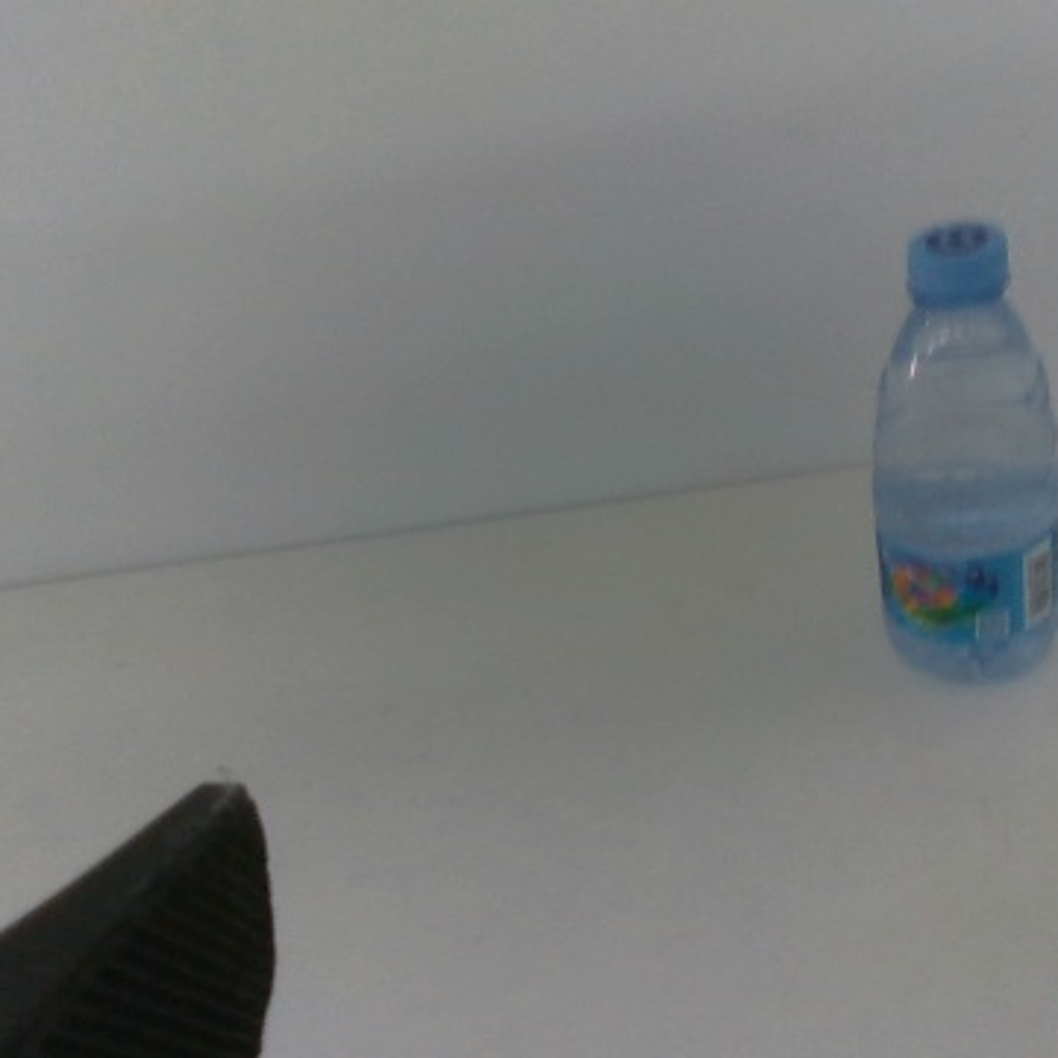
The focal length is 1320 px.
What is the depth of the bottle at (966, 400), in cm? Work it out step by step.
Actual span ≈ 16.5 cm
Edges: (966, 224), (966, 680)
Span in pixels = 680 - 224 = 456 px
Distance = focal length * actual span / span in pixels = 1320 * 16.5 / 456 = 47.8 cm
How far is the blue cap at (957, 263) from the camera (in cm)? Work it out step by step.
Actual span ≈ 3.0 cm
Edges: (909, 263), (1006, 263)
Span in pixels = 1006 - 909 = 97 px
Distance = focal length * actual span / span in pixels = 1320 * 3.0 / 97 = 40.8 cm
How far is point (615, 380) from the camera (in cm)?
62.3
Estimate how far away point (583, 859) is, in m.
0.459
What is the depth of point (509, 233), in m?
0.584
